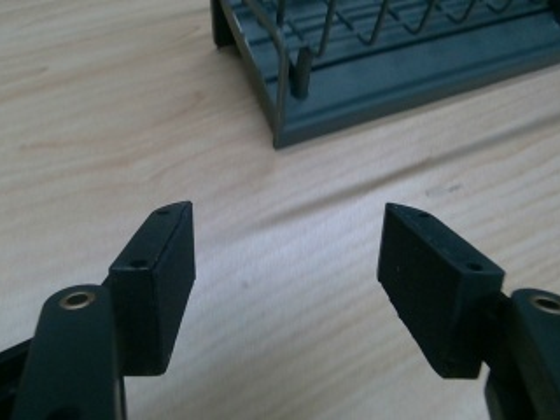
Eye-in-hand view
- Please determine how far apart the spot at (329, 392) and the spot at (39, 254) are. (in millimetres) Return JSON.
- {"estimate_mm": 133}
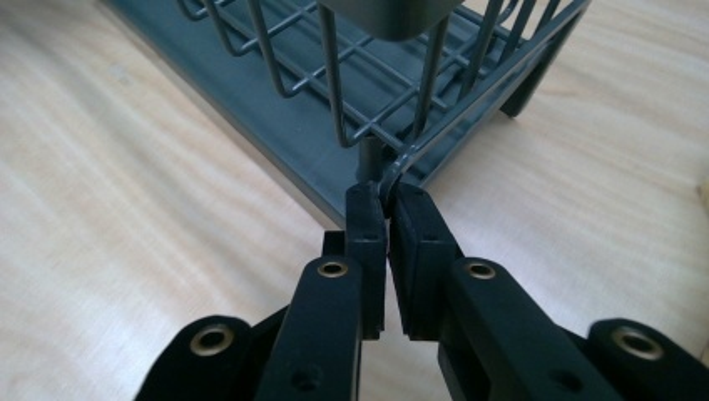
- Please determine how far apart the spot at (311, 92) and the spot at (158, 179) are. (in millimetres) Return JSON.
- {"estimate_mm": 76}
